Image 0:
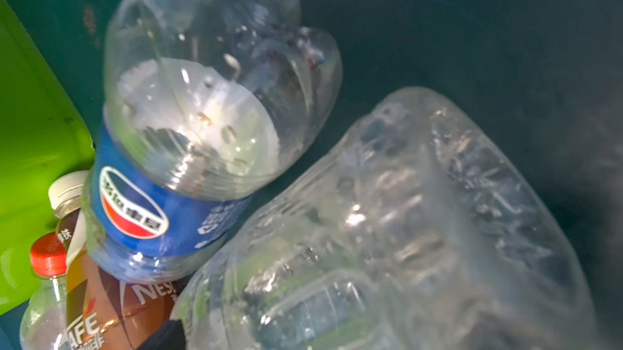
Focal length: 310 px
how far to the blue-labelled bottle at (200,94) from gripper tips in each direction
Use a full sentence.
Expressed in the hand's own frame, the displacement to the blue-labelled bottle at (200,94) is 2.8 centimeters to the left, 6.6 centimeters up and 1.2 centimeters forward.
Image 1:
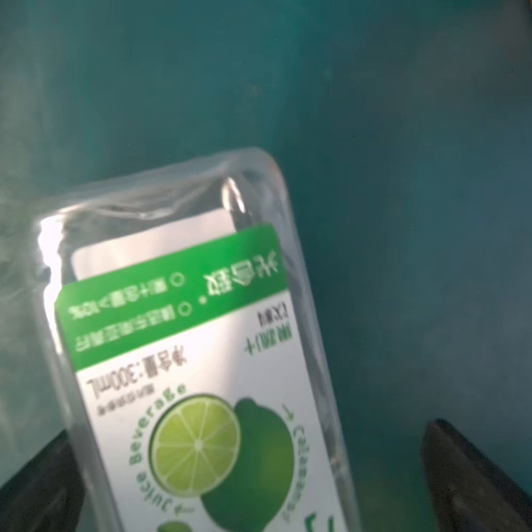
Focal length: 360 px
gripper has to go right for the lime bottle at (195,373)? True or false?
False
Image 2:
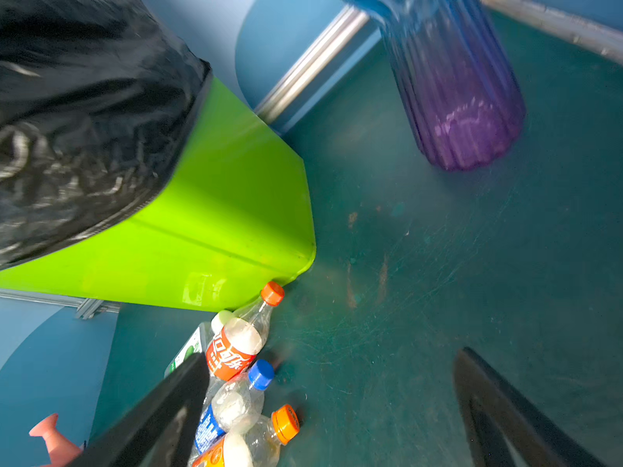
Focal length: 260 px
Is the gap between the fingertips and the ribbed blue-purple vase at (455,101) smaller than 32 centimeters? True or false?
True
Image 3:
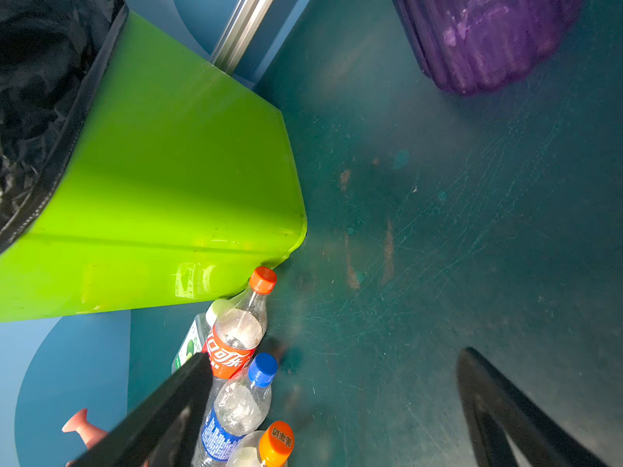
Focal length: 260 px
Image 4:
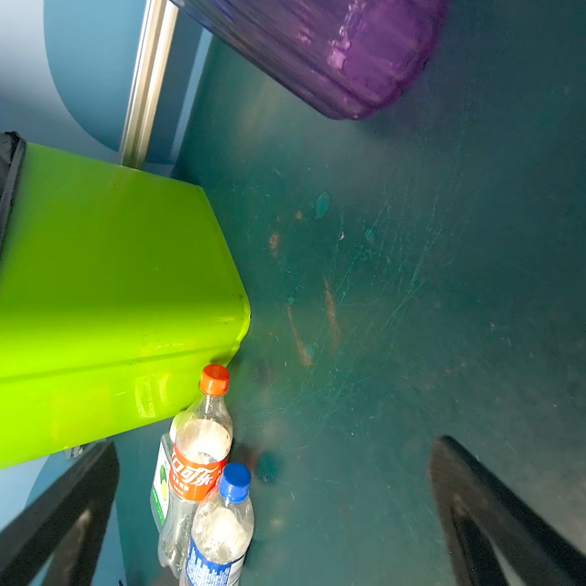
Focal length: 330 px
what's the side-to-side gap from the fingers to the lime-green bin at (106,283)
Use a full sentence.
The left-right offset of the lime-green bin at (106,283) with respect to the end effector is 13.1 centimeters to the left.
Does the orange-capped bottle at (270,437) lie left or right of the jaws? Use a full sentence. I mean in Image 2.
The orange-capped bottle at (270,437) is positioned to the gripper's left.
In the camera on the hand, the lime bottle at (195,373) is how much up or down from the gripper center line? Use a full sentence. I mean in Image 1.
To line the gripper up with the lime bottle at (195,373) in its own frame, it must move 2.2 centimeters up.
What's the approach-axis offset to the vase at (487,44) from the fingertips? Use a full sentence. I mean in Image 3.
In the gripper's forward direction, the gap from the tips to the vase at (487,44) measures 12.5 centimeters.
